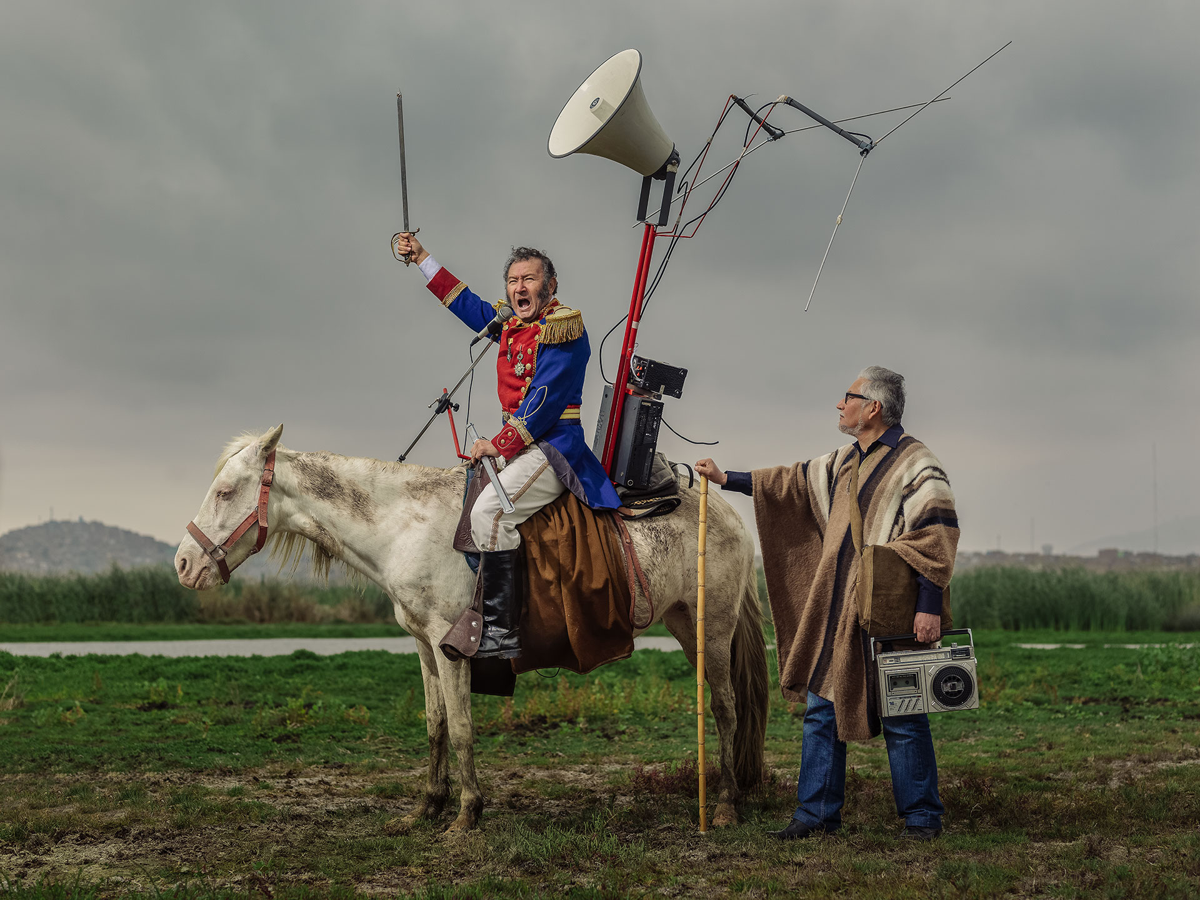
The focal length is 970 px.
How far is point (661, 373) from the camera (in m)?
5.80
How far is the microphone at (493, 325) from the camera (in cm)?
573.0
